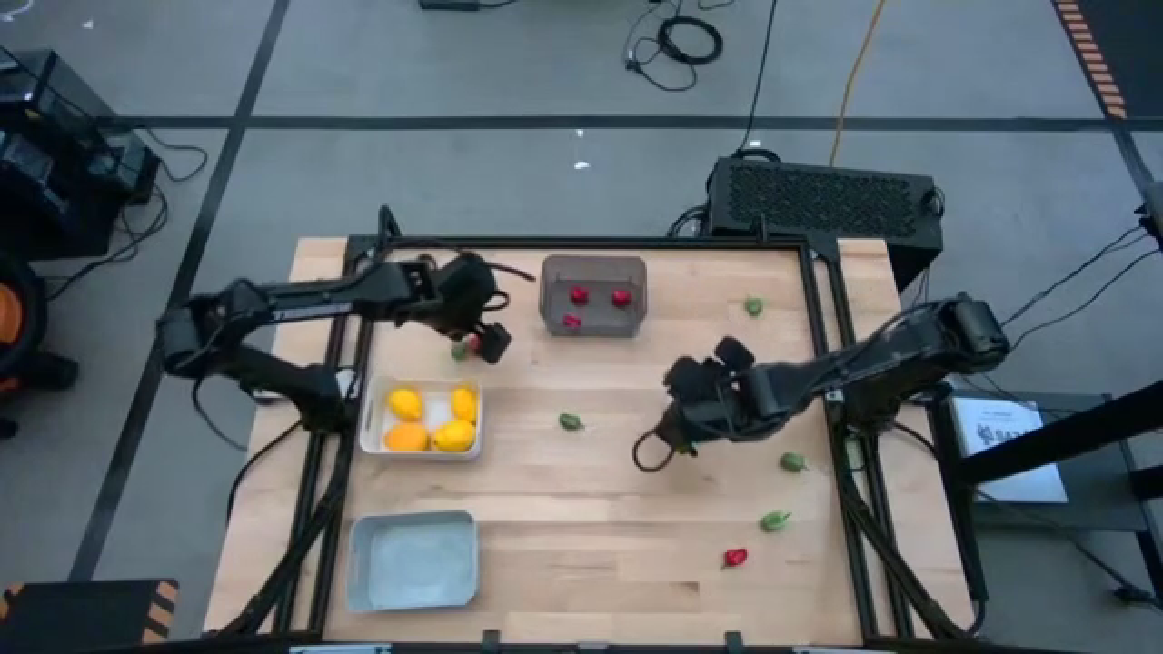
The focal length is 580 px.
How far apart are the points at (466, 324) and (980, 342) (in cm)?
68.2
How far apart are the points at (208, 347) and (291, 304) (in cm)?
10.1
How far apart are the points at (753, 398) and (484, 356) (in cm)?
40.7
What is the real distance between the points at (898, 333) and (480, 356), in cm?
57.2
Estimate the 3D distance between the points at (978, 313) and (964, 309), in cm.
1.5
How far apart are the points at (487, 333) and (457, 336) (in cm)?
5.4
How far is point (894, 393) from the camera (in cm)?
82.5
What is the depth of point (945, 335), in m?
0.697
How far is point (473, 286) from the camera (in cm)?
81.6
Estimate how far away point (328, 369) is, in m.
0.933
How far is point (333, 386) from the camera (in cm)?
92.3
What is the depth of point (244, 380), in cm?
78.5
